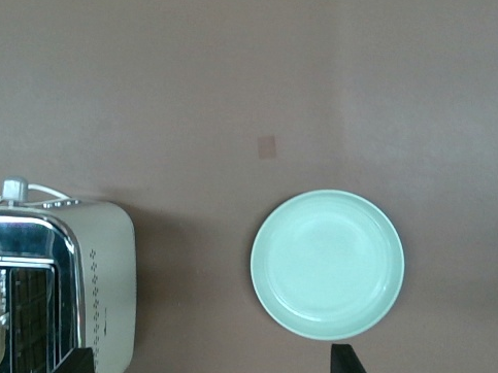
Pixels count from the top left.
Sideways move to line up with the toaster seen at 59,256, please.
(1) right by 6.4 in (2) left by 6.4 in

(2) left by 6.4 in

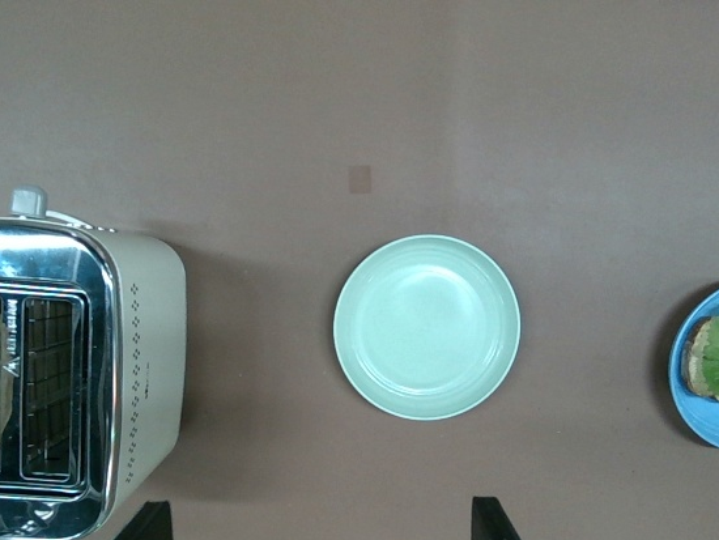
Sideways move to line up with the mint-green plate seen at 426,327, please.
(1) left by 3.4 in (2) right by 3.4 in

(2) right by 3.4 in

